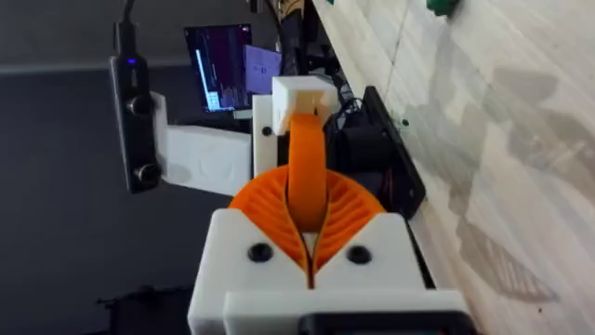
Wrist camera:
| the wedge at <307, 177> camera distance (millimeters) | 167 |
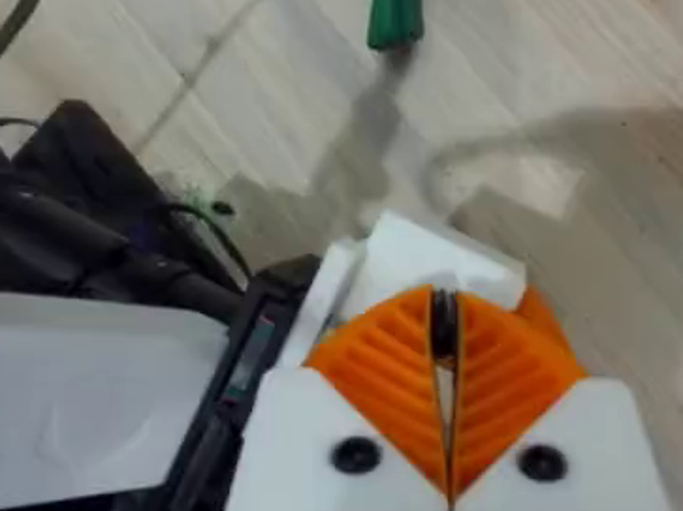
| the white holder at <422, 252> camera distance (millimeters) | 216 |
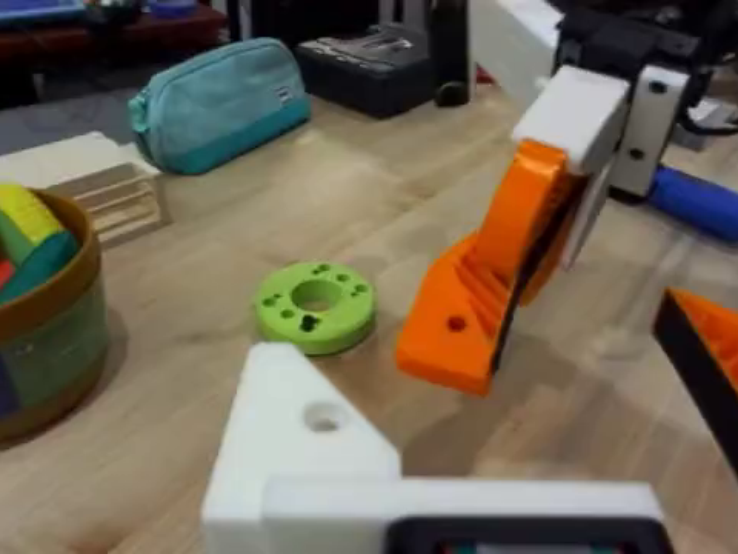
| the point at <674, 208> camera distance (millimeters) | 564 |
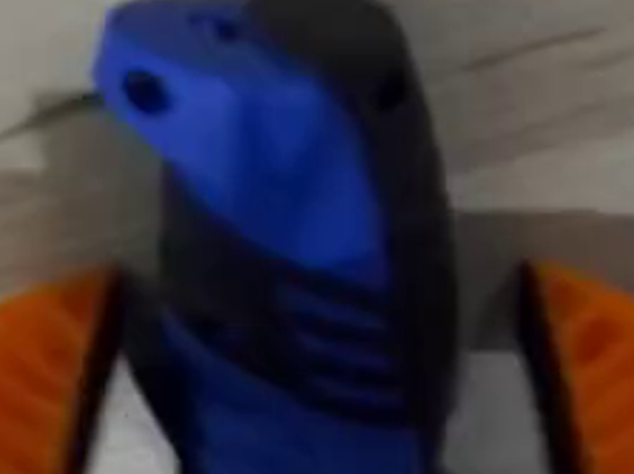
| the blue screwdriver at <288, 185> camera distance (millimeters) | 172 |
